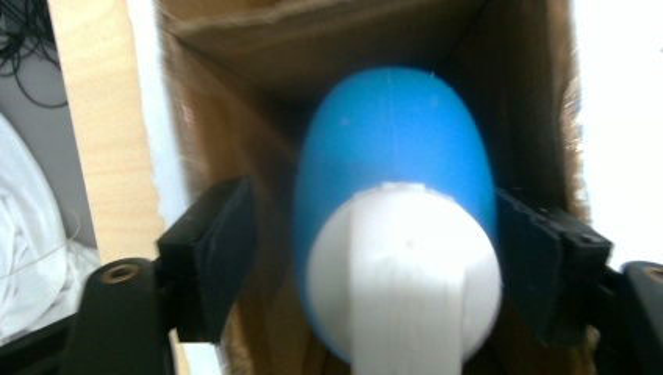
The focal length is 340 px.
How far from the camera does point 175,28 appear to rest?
0.086m

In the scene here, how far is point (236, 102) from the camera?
12.3 cm

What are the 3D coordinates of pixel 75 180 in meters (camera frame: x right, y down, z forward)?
(-0.794, -0.023, 1.043)

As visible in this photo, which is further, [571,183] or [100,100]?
[100,100]

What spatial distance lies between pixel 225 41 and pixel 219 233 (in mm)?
56

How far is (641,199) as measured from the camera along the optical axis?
22.4cm

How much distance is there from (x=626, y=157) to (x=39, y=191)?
1.363 m

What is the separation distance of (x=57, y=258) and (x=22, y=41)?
0.663 m

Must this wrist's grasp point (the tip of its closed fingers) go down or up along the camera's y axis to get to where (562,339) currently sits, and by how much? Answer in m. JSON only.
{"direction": "down", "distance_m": 0.025}

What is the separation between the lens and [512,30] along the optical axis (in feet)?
0.322

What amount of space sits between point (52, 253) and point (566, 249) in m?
1.308

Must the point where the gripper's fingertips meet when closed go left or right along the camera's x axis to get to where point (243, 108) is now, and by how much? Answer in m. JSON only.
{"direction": "left", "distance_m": 0.043}

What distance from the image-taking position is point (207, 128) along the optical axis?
4.05 inches

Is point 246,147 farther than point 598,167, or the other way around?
point 598,167

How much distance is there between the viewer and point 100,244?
0.309 meters

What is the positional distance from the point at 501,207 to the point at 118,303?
0.276 feet

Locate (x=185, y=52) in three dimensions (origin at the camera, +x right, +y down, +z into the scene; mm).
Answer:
(-40, -37, 92)

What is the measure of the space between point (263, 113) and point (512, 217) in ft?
0.350

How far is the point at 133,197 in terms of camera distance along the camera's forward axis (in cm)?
29.6

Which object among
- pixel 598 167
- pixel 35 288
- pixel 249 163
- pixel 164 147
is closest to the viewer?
pixel 249 163

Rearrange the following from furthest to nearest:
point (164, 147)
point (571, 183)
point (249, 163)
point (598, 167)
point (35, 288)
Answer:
point (35, 288) > point (164, 147) > point (598, 167) > point (249, 163) > point (571, 183)

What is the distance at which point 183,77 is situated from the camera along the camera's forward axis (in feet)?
0.299

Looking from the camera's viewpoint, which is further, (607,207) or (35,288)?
(35,288)

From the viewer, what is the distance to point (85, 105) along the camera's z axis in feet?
0.980

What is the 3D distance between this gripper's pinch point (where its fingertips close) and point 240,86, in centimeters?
6.4

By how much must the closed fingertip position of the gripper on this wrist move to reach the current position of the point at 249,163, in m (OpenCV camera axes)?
(-0.039, -0.016, 0.007)

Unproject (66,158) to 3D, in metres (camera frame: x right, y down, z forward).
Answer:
(-0.824, -0.091, 1.044)
